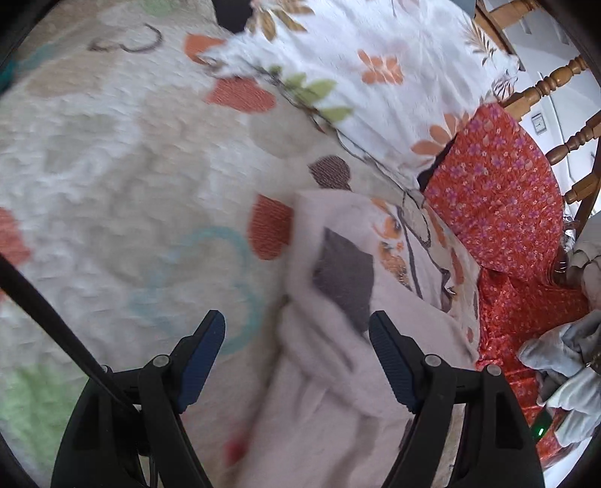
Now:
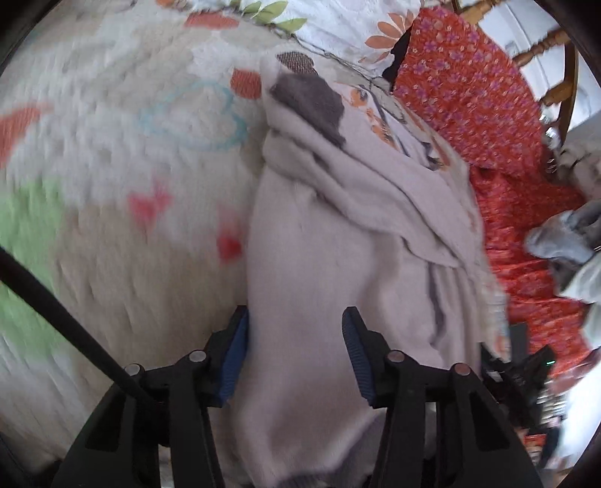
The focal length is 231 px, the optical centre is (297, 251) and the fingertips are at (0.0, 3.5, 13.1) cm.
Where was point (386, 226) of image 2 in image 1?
[378, 411]
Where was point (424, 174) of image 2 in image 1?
[432, 318]
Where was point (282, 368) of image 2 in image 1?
out of view
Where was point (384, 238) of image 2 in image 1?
[371, 421]
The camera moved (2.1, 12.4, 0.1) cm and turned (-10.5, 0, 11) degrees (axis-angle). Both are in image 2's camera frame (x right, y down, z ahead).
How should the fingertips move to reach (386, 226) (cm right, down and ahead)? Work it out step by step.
Same point in image 1: (378, 411)
Lens distortion: too large to triangulate
Estimated depth: about 19.1 cm
Right of the camera: about 7.8 cm
Down from the camera: about -2.2 cm
Offset = (right, down, depth) - fingertips = (7.8, -2.2, 19.1) - (0.0, 3.5, 13.1) = (7.8, -5.7, 6.0) cm
Would the fingertips close on that exact spot? no
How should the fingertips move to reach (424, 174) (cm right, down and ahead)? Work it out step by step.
Same point in image 1: (432, 318)
Lens distortion: too large to triangulate
Estimated depth: about 26.9 cm
Right of the camera: about 17.4 cm
Down from the camera: about -10.6 cm
Offset = (right, down, depth) - fingertips = (17.4, -10.6, 26.9) - (0.0, 3.5, 13.1) = (17.4, -14.1, 13.8) cm
Would the fingertips close on that exact spot? no
